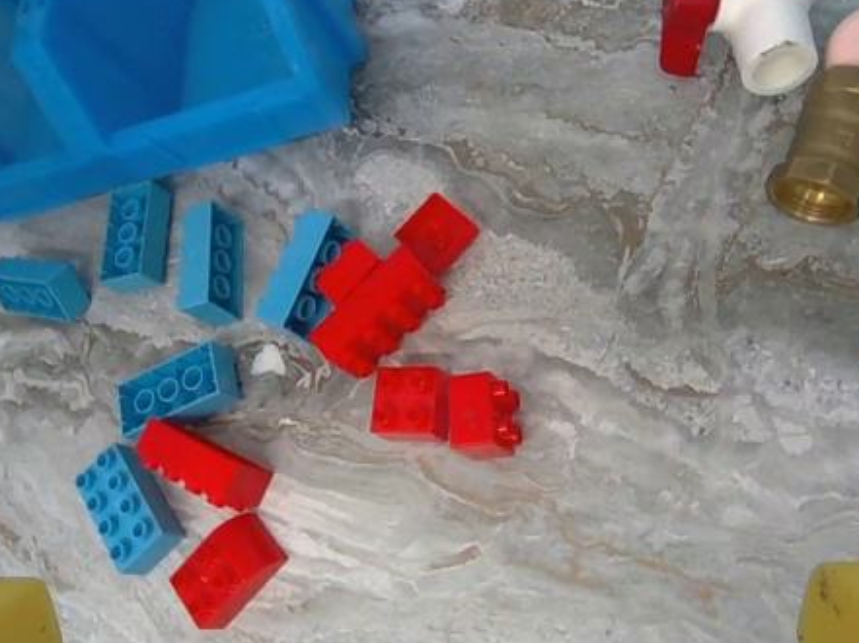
lens-to-brass fitting at pixel column 844, row 141 distance (mm)	298
lateral correction for the brass fitting at pixel column 844, row 141 (mm; positive means right)	+167
hand-cam up/down offset from the gripper axis to the brass fitting at pixel column 844, row 141 (mm; positive means down)	-8
